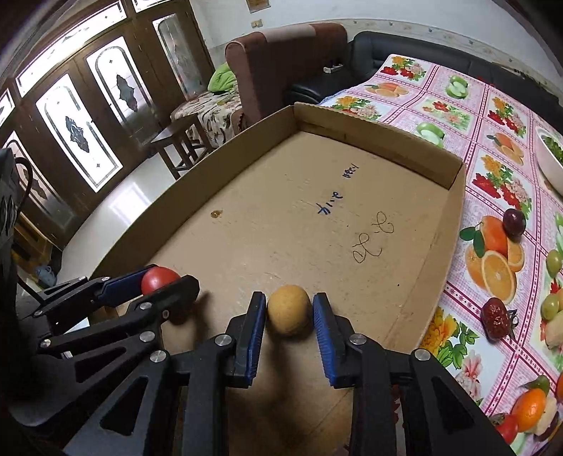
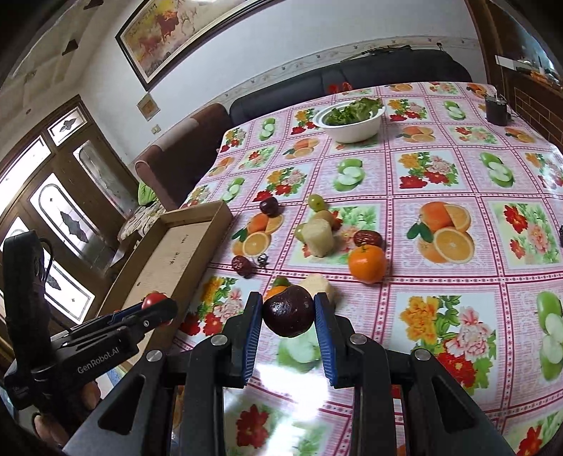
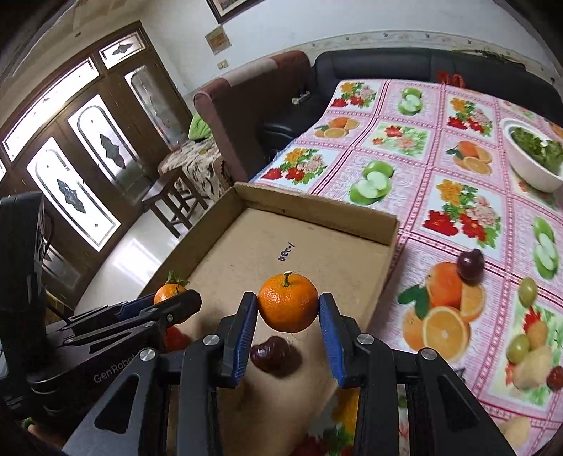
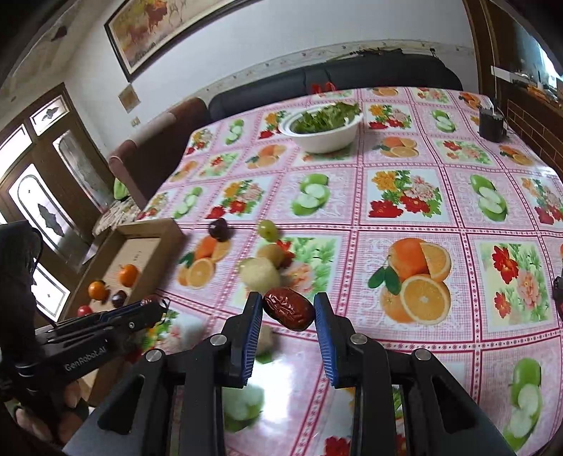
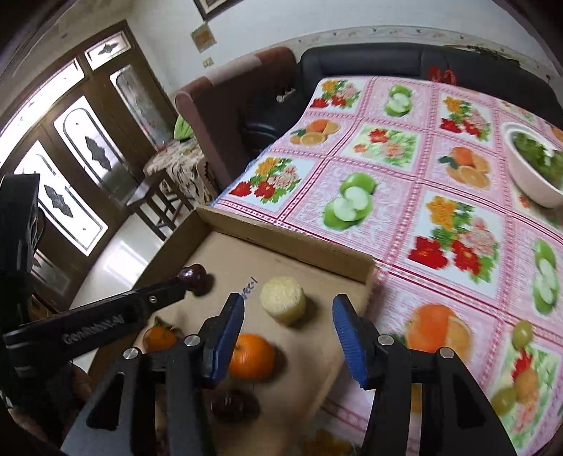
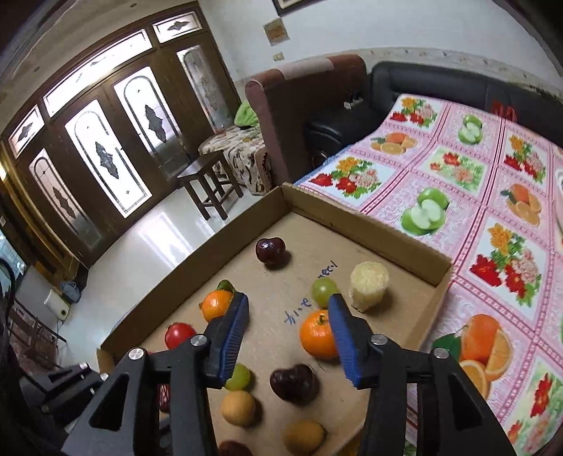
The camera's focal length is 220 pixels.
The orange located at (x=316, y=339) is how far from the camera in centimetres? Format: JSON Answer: {"estimate_cm": 12.9}
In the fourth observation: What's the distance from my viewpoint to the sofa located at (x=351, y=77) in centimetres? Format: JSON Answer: {"estimate_cm": 107.3}
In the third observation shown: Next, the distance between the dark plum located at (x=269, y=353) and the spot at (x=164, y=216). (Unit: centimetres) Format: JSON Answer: {"estimate_cm": 178.4}
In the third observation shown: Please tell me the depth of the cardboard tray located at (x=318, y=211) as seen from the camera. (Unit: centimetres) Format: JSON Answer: {"estimate_cm": 21.8}
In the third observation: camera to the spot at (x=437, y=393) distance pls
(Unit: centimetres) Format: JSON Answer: {"estimate_cm": 3.8}
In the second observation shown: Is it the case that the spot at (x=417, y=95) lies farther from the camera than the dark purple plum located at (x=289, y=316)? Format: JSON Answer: {"estimate": true}
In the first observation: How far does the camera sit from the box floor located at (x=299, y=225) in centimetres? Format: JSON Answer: {"estimate_cm": 16.7}
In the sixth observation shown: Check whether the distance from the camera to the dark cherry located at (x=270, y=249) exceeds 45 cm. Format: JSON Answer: {"estimate": false}
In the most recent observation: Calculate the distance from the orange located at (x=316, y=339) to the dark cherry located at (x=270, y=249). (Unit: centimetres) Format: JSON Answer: {"estimate_cm": 10.1}
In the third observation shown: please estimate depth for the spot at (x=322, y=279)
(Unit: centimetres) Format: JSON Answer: {"estimate_cm": 18.8}
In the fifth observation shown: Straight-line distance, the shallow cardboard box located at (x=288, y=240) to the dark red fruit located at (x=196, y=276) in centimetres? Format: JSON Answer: {"estimate_cm": 9.6}
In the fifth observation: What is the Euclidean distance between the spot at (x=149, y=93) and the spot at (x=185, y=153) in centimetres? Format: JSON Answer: {"estimate_cm": 159.8}
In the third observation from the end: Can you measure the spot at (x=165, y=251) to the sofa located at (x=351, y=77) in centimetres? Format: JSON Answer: {"estimate_cm": 139.0}
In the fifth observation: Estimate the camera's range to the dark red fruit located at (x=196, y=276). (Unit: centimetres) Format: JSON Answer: {"estimate_cm": 19.5}
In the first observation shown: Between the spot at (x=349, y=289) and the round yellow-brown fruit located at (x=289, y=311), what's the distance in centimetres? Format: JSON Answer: {"estimate_cm": 4.6}
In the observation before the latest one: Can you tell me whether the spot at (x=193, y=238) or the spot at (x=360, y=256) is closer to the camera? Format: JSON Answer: {"estimate": "spot at (x=360, y=256)"}
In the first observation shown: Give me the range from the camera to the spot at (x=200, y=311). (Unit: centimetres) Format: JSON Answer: {"estimate_cm": 13.8}
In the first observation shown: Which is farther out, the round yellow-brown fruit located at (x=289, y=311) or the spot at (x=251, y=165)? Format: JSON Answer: {"estimate": "spot at (x=251, y=165)"}
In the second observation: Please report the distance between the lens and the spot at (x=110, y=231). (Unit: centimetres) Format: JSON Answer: {"estimate_cm": 244.7}
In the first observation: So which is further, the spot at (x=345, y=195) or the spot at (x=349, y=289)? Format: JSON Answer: {"estimate": "spot at (x=345, y=195)"}
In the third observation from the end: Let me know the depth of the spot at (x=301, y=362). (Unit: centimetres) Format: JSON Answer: {"estimate_cm": 14.7}
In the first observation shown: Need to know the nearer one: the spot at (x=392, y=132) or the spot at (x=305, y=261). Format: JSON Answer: {"estimate": "spot at (x=305, y=261)"}
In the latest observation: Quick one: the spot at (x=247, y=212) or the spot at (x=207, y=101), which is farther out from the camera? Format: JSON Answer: {"estimate": "spot at (x=207, y=101)"}
